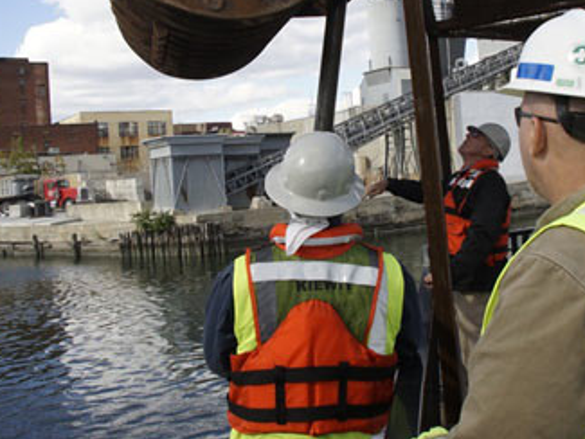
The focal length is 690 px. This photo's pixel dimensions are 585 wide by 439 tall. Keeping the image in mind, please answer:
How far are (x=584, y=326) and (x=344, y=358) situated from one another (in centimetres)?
144

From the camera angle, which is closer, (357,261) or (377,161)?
(357,261)

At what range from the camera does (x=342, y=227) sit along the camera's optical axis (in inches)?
107

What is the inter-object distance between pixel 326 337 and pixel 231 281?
1.35ft

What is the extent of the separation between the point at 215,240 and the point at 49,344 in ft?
49.1

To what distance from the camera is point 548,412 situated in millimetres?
1218

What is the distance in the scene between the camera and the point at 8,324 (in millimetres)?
18218

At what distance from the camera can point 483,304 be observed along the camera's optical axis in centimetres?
444

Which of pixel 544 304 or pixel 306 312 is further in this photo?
pixel 306 312

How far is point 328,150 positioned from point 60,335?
14758 mm

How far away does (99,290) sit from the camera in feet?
76.8

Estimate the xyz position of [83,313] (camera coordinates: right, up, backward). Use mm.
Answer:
(-5584, -2504, -19002)

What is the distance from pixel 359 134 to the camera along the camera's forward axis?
36.1 m

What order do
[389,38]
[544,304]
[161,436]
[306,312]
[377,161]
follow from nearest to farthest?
[544,304]
[306,312]
[161,436]
[377,161]
[389,38]

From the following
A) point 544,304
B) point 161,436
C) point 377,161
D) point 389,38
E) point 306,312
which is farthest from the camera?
point 389,38

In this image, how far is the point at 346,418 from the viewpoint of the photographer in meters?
2.58

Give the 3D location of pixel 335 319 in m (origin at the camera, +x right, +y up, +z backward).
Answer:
(0.16, -0.36, -2.54)

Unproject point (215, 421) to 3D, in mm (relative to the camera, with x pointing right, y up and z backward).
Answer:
(-1006, -2649, -9342)

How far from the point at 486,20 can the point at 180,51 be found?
8.29 feet

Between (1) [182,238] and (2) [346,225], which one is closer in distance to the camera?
(2) [346,225]

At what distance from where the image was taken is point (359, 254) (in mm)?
2634

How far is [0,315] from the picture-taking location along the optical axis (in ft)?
64.7

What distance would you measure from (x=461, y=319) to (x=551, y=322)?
3.40 metres
